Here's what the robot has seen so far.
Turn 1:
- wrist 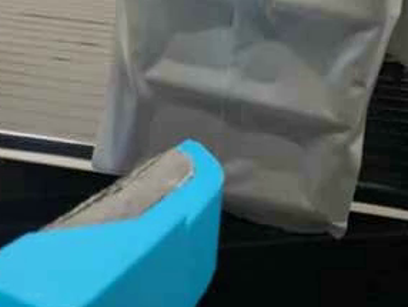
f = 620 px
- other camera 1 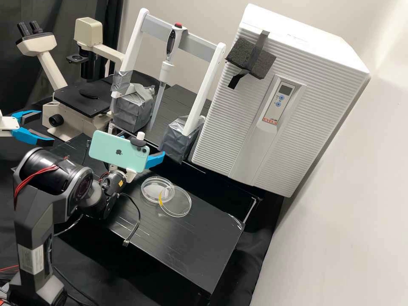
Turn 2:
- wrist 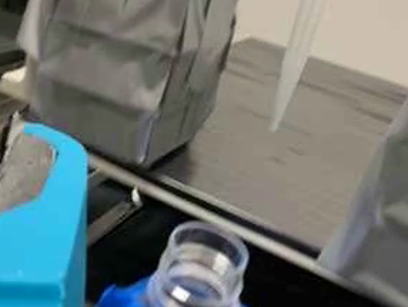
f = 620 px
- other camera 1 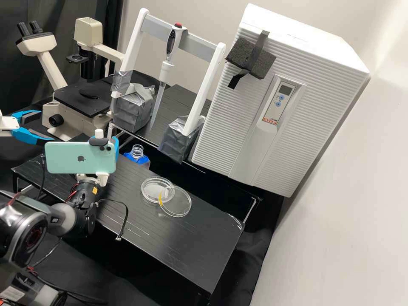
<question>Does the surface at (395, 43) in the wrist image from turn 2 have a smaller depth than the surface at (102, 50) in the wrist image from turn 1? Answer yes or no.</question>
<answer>no</answer>
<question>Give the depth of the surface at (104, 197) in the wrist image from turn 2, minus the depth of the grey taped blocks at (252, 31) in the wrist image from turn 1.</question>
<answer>430 millimeters</answer>
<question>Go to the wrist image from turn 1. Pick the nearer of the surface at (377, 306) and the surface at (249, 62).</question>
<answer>the surface at (249, 62)</answer>
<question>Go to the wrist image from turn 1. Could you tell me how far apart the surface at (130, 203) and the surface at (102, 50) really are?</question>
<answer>about 292 millimeters</answer>
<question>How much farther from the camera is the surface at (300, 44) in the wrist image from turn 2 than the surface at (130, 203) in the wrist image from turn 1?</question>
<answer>198 millimeters</answer>
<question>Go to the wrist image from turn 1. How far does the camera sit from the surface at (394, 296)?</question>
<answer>about 427 millimeters</answer>
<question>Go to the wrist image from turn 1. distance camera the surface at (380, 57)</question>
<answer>about 203 millimeters</answer>
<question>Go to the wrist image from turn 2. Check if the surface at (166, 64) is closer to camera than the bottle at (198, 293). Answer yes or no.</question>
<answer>no</answer>
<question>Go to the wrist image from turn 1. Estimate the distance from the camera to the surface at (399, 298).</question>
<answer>about 425 millimeters</answer>
